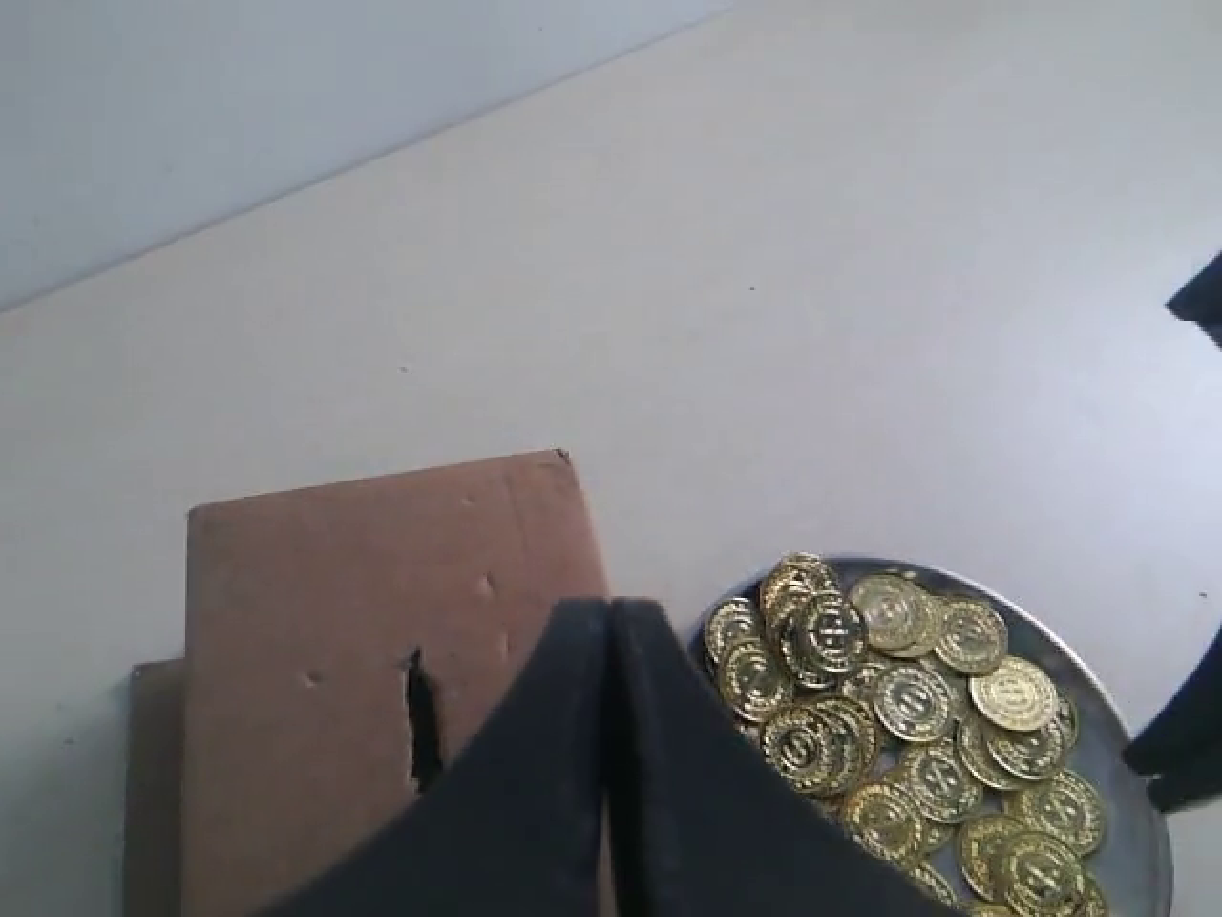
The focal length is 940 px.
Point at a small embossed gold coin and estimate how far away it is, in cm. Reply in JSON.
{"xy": [1016, 698], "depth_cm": 39.8}
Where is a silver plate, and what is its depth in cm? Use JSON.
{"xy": [1131, 868], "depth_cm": 36.2}
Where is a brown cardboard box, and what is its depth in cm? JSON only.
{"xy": [319, 587], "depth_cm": 30.8}
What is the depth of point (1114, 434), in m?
0.498
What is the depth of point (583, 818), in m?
0.071
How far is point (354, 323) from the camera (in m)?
0.520
